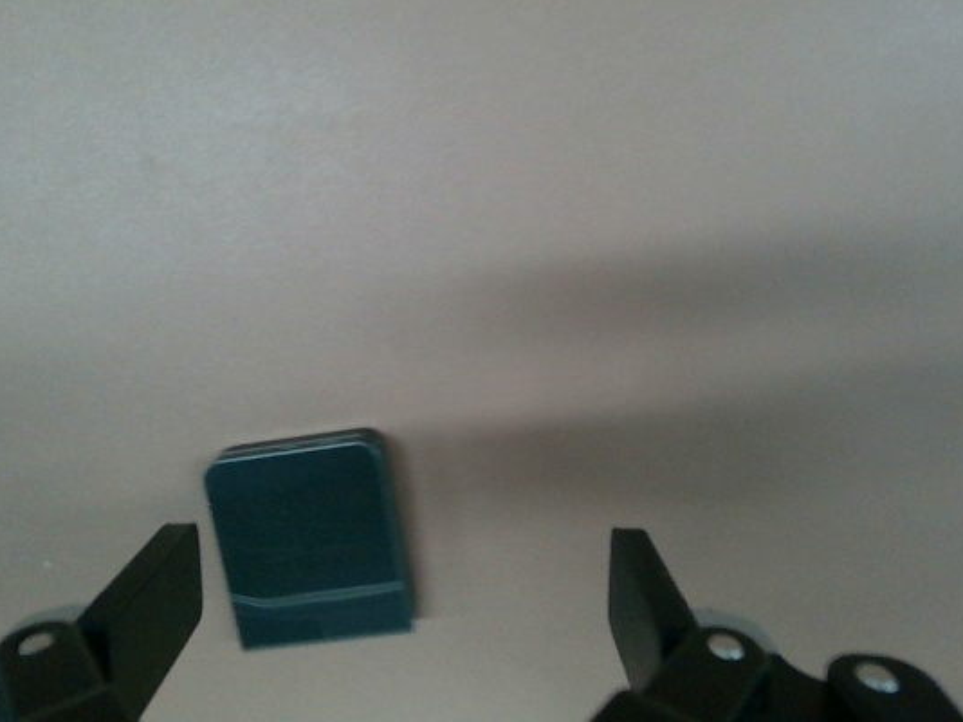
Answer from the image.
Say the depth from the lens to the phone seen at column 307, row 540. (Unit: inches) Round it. The camera is 11 in from the phone seen at column 307, row 540.
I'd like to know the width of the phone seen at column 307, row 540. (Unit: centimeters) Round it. 7 cm or so.
